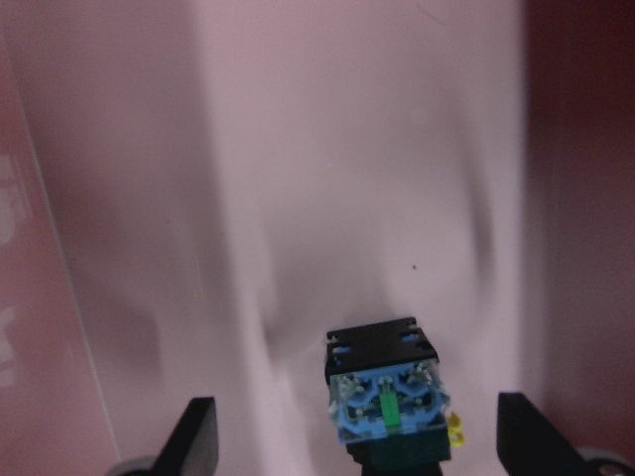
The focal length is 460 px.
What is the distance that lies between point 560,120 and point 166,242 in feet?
0.435

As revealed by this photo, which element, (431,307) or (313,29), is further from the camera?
(431,307)

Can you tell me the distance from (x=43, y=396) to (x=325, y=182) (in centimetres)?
11.0

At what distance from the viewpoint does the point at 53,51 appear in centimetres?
13.5

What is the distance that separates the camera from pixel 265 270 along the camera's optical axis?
0.517 ft

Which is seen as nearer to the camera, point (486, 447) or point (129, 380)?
point (486, 447)

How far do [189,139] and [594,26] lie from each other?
128 mm

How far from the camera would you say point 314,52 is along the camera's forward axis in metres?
0.139

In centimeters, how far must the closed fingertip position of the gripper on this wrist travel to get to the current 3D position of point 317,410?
1.9

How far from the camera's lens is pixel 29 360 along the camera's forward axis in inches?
5.40

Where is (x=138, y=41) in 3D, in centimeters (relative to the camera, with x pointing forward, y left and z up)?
(13.6, 5.3, 5.9)

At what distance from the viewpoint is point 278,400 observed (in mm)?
172

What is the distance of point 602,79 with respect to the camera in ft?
0.464

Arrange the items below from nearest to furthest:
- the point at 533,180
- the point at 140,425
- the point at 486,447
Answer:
1. the point at 486,447
2. the point at 533,180
3. the point at 140,425

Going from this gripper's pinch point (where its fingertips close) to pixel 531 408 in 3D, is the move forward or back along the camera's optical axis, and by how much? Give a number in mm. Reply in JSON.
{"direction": "back", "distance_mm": 37}

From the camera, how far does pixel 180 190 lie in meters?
0.149

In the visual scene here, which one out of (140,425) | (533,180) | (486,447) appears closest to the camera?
(486,447)

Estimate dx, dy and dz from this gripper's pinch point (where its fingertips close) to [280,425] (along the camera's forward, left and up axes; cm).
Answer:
(1.4, 2.7, -1.3)

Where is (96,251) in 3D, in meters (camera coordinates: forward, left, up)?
(0.152, 0.074, -0.004)

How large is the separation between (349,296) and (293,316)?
0.070ft

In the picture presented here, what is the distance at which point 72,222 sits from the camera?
0.150 meters

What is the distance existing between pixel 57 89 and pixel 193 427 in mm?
106

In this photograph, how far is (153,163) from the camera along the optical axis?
14.6 cm

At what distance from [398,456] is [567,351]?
2.96 inches

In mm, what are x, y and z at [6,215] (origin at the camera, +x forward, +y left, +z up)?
(133, 90, 7)

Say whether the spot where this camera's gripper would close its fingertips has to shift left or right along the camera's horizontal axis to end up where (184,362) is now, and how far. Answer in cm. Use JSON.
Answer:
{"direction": "left", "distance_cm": 6.0}

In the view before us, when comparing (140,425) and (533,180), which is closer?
(533,180)
